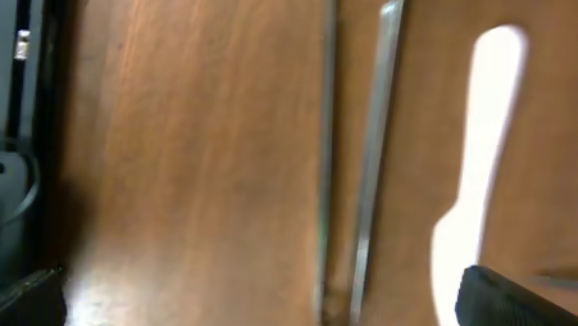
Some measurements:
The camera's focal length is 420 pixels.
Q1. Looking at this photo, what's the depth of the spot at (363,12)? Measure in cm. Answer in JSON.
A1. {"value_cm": 21.5}

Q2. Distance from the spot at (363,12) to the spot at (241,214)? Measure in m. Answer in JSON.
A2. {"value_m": 0.127}

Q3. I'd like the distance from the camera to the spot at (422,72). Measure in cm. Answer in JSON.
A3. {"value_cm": 22.1}

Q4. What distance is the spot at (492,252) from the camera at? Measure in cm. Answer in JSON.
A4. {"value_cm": 24.0}

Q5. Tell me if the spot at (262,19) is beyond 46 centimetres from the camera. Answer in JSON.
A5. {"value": false}

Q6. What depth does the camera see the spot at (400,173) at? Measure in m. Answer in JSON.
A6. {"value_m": 0.231}

